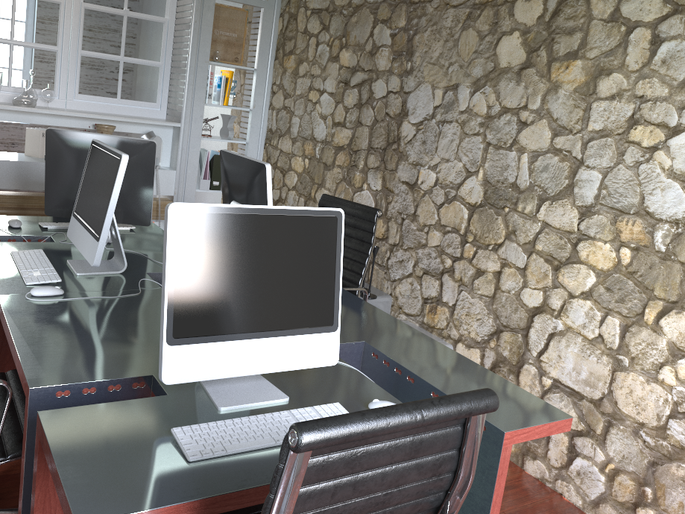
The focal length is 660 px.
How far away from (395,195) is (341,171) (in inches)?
23.3

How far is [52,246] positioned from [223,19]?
2698 millimetres

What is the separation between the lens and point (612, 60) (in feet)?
8.56

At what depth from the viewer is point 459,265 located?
3348 mm

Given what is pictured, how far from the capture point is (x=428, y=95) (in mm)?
3521

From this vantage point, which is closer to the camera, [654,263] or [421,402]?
[421,402]

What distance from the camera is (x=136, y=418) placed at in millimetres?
1509

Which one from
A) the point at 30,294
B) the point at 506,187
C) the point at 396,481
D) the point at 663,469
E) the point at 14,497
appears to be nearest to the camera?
the point at 396,481

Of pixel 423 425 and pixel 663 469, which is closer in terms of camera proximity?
pixel 423 425

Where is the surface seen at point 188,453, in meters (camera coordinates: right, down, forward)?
(-0.32, 0.40, 1.38)

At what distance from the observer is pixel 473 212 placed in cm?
327

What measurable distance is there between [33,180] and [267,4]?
6.91 ft

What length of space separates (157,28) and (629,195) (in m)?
3.66

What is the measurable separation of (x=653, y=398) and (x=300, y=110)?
119 inches

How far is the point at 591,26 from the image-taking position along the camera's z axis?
2.68 metres

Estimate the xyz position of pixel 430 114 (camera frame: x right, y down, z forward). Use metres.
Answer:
(0.47, -0.77, 3.53)

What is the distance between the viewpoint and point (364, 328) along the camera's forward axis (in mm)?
2334

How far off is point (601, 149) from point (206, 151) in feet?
10.3

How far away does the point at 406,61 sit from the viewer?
144 inches

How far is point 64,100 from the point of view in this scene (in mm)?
4573

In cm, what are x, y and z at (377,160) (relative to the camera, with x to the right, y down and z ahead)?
(21, -58, 391)

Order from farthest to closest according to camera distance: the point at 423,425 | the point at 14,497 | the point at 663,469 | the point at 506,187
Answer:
the point at 506,187 > the point at 663,469 > the point at 14,497 > the point at 423,425

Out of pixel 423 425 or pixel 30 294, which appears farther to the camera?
pixel 30 294
